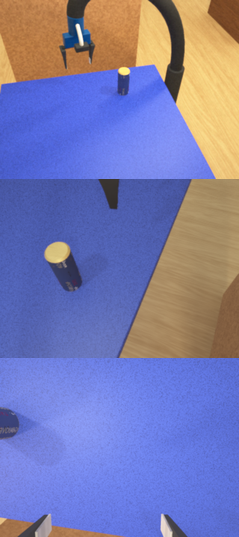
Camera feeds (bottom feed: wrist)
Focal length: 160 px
> Along the viewing direction, how far away is the spot at pixel (231,419)? Report lengths in centimeters. Return JSON.
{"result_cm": 29.6}
> Could you tell me how far apart the spot at pixel (172,381) and the spot at pixel (62,486) really are? Report lengths in centimeters. Return JSON.
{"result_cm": 27.1}
> Let me know the depth of the spot at pixel (152,370). Report lengths in centimeters. Return JSON.
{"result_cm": 27.7}
> How far does the camera sit from the spot at pixel (107,467)? Report lengths in centimeters. Return JSON.
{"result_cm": 29.9}
> Please estimate how far the spot at pixel (231,419) lies from the spot at pixel (107,467). Report lengths in centimeters. Return JSON.
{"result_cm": 24.1}
> What's the distance from my viewpoint to the spot at pixel (62,486)? Report lengths in centimeters. Return JSON.
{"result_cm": 30.1}
